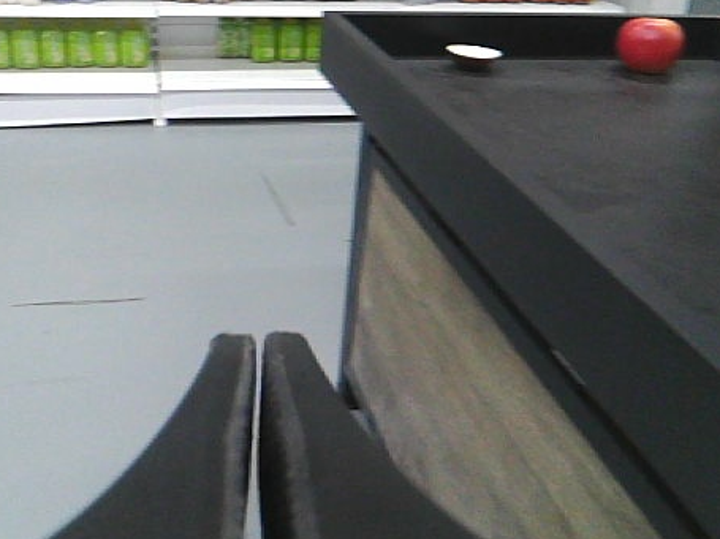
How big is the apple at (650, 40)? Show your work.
Real size ≈ 8.7 cm
Edge pixels: (650, 18), (650, 73)
Apparent size = 73 - 18 = 55 px
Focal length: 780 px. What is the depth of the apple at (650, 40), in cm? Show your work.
Depth = focal length * real size / apparent size = 780 * 8.7 / 55 = 123.4 cm
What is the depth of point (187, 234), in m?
2.173
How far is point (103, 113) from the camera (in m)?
2.902
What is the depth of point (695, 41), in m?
1.374
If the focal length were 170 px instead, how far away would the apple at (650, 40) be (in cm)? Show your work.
Depth = focal length * real size / apparent size = 170 * 8.7 / 55 = 26.9 cm
